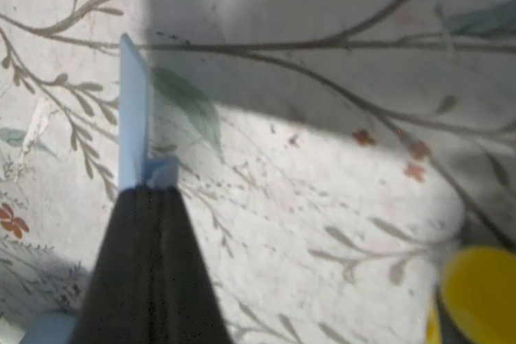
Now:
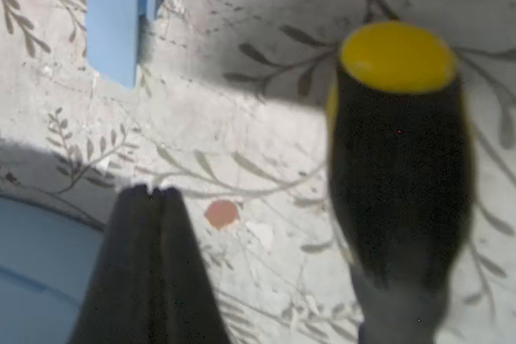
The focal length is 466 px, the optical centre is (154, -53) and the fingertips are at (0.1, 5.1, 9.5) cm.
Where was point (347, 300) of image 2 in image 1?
out of view
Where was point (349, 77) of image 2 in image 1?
[453, 325]
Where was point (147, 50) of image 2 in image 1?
[228, 214]
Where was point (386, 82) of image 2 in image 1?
out of view
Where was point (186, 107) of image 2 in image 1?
[269, 273]
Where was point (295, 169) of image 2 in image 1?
out of view
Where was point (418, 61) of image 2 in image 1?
out of view
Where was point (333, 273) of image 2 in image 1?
out of view
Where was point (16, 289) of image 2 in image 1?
out of view
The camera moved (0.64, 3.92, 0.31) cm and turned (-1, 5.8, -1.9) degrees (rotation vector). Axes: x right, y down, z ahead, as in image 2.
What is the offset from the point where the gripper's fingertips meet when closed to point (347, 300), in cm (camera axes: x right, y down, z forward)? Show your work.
Same point in image 1: out of view, so can't triangulate
Estimated depth ~ 12.3 cm
Right of the camera ~ 5.1 cm
Down from the camera ~ 8.7 cm
Offset = (right, down, depth) - fingertips = (5.1, 8.7, 12.3) - (0.1, 5.1, 9.5) = (5.0, 3.6, 2.8) cm
Between the fingers? no
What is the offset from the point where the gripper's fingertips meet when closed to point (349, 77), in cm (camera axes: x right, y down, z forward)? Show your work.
Same point in image 1: (453, 325)
Lens distortion: small
Without the rotation = (453, 325) rotated by (1, -5.8, 1.9) degrees = (375, 300)
Shift in y = 300 - 77 = 223 px
Pixels from centre = 300 - (-53) = 353 px
Depth = (focal length * move down - pixels from centre * move ahead) / shift = (466 * 3.92 - 353 * 0.31) / 223 = (1826.72 - 109.43) / 223 = 1717.29 / 223 = 7.7 cm
Right of the camera ~ 3.2 cm
Down from the camera ~ 2.0 cm
Offset = (right, down, depth) - fingertips = (3.2, 2.0, 7.7) - (0.1, 5.1, 9.5) = (3.1, -3.1, -1.8) cm
Between the fingers? no
